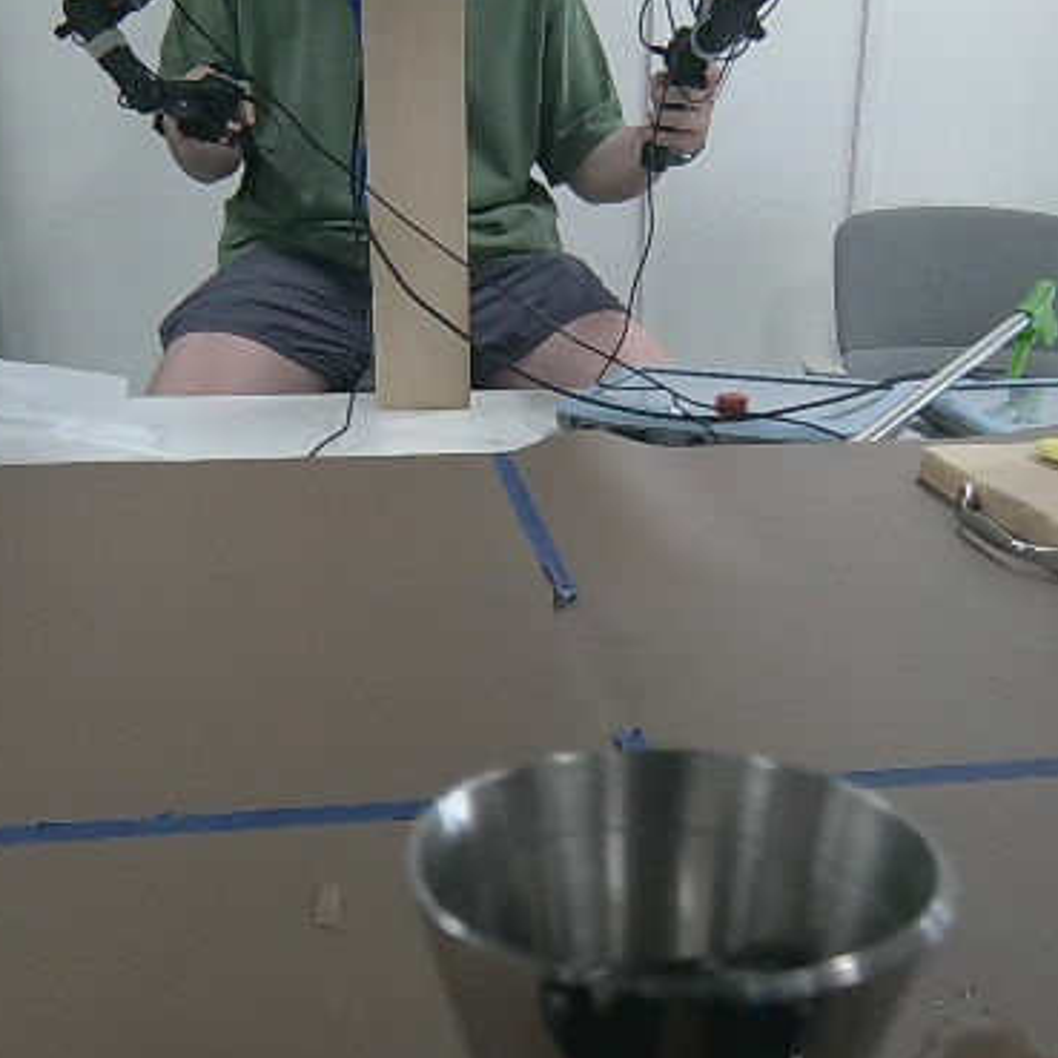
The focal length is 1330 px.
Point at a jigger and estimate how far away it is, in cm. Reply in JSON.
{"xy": [678, 936], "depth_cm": 19.3}
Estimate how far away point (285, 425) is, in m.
1.259
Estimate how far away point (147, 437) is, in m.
1.159
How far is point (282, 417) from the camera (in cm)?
129.9
